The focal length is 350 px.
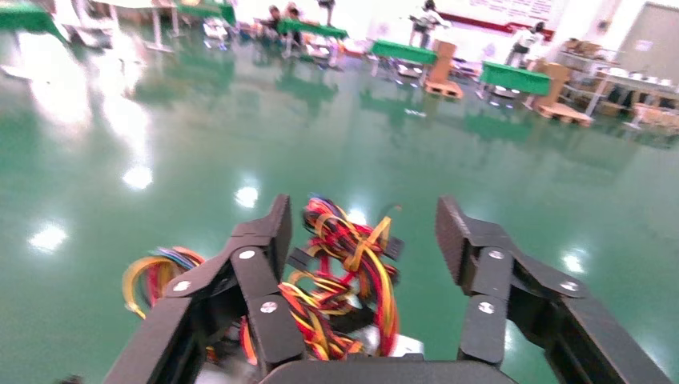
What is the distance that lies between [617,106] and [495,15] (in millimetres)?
2384

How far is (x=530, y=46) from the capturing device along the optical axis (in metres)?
5.452

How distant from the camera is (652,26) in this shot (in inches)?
203.68

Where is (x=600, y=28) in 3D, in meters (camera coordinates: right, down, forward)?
(4.018, -2.612, 5.382)

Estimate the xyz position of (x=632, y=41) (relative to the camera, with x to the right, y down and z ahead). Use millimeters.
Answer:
(4452, -2378, 5310)

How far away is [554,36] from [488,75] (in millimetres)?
1814

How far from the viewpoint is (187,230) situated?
1.696m

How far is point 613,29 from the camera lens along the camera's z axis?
5.330 m

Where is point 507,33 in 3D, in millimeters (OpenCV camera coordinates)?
(2681, -2644, 5623)

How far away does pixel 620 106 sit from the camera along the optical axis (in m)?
5.397

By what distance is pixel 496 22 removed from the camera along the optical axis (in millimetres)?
5582

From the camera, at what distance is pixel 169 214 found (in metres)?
1.757

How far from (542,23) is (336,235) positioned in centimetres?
673.4

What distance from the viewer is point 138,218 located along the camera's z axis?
169.3 cm

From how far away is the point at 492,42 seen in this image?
5713 mm

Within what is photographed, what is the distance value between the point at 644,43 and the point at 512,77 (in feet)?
8.062
